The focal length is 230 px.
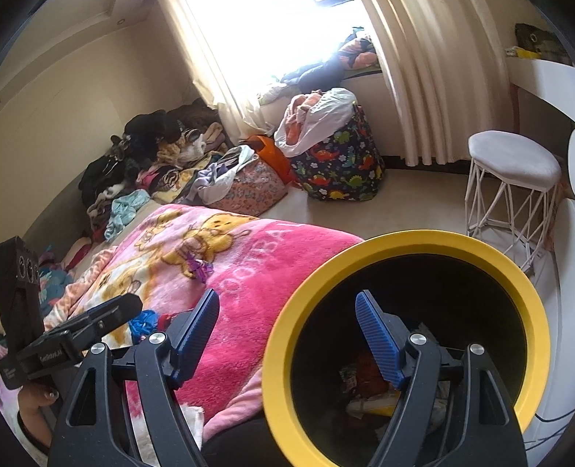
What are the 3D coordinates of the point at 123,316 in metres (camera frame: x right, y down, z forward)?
(-0.118, 0.059, 0.122)

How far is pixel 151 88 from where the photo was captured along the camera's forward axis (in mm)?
1851

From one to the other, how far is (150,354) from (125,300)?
0.097 metres

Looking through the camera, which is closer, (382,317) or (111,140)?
(382,317)

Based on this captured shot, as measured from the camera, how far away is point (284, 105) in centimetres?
149.5

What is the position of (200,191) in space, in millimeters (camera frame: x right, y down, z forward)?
(-571, -277, 1391)

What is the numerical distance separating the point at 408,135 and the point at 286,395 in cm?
120.2

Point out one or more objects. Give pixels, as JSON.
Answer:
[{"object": "yellow bin", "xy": [509, 281]}]

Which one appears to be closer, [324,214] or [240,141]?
[324,214]

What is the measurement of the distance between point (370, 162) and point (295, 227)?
915 mm

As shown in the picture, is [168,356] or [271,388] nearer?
[168,356]

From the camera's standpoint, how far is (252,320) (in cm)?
25.8

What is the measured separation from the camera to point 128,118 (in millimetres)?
1769

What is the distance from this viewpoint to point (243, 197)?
1426 millimetres

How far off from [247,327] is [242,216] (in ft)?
1.004

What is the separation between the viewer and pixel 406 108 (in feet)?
2.837

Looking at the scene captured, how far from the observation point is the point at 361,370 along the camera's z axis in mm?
301

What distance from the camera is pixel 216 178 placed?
133.8 cm
